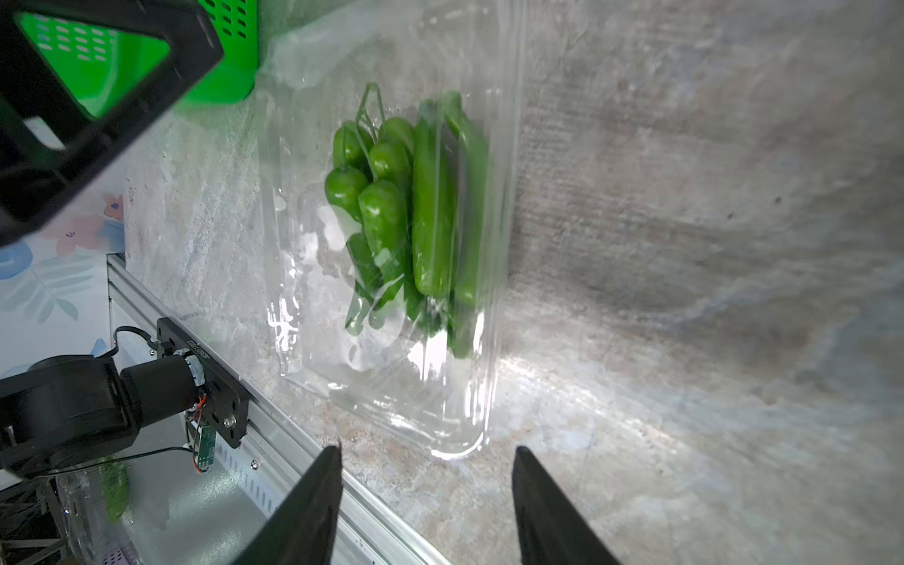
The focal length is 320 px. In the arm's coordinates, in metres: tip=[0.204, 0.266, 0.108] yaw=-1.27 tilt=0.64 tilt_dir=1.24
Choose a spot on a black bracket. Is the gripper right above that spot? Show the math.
Black bracket: at (224, 413)
Spot straight below the gripper: (524, 363)
Error right in the image ≈ -0.323 m
Error up in the image ≈ -0.110 m
Image right, in the arm's axes = (cos(yaw), sin(yaw)) = (cos(-1.27), sin(-1.27)) = (0.296, -0.955)
Image up, in the arm's axes = (-sin(yaw), cos(yaw)) = (0.955, 0.296)
Move = error right × image right + error up × image up = -0.323 × (0.296, -0.955) + (-0.110) × (0.955, 0.296) = (-0.201, 0.276) m
Goal = tip + move = (0.204, 0.266) + (-0.201, 0.276) = (0.003, 0.542) m
Distance to move = √((-0.201)² + 0.276²) = 0.341 m
Lined up (within 0.02 m)? 0.341 ≥ 0.02, so no
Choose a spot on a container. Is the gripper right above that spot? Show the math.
Container: at (419, 48)
Spot straight below the gripper: (524, 363)
Error right in the image ≈ -0.065 m
Error up in the image ≈ 0.170 m
Image right, in the arm's axes = (cos(yaw), sin(yaw)) = (cos(-1.27), sin(-1.27)) = (0.296, -0.955)
Image up, in the arm's axes = (-sin(yaw), cos(yaw)) = (0.955, 0.296)
Move = error right × image right + error up × image up = -0.065 × (0.296, -0.955) + 0.170 × (0.955, 0.296) = (0.143, 0.112) m
Goal = tip + move = (0.204, 0.266) + (0.143, 0.112) = (0.347, 0.378) m
Distance to move = √(0.143² + 0.112²) = 0.182 m
Lined up (within 0.02 m)? 0.182 ≥ 0.02, so no
